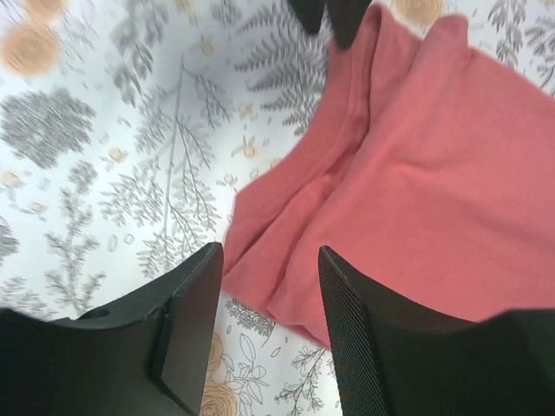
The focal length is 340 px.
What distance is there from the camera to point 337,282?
0.101 metres

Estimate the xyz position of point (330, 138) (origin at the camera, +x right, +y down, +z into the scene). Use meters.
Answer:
(0.046, -0.056, 0.260)

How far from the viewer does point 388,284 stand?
0.239 m

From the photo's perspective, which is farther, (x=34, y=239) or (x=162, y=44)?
(x=162, y=44)

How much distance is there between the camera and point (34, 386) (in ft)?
0.127

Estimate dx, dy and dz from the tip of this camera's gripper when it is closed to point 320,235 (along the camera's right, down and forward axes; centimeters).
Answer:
(3.4, -0.2, 7.6)

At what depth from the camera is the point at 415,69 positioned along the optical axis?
0.233 meters

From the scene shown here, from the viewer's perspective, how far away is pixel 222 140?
25.5 cm

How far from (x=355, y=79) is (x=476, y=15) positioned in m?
0.137

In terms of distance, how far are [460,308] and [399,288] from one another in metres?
0.046

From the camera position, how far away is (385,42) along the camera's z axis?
26.6 cm

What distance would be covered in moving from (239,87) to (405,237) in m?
0.165

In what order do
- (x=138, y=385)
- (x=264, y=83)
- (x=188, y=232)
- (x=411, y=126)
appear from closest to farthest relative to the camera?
1. (x=138, y=385)
2. (x=411, y=126)
3. (x=188, y=232)
4. (x=264, y=83)

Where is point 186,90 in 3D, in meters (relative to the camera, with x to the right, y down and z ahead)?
(-0.064, -0.091, 0.256)

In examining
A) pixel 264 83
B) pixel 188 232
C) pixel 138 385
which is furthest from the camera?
pixel 264 83

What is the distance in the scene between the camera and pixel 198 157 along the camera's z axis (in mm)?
251

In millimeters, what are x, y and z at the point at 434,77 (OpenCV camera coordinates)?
(112, -92, 232)

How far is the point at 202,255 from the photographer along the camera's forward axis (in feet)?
0.417

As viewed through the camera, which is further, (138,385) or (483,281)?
(483,281)

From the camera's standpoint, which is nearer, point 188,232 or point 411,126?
point 411,126

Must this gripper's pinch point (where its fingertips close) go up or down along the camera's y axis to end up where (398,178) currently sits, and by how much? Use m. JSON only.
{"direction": "up", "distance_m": 0.040}

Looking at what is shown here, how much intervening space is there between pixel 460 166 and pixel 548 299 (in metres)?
0.111

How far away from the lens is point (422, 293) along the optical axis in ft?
0.783

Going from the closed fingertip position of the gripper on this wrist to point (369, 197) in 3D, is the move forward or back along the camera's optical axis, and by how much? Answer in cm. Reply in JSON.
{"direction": "forward", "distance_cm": 7.3}

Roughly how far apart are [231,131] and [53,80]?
13.4cm

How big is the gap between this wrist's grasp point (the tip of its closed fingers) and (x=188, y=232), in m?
0.110

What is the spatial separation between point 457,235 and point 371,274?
0.211ft
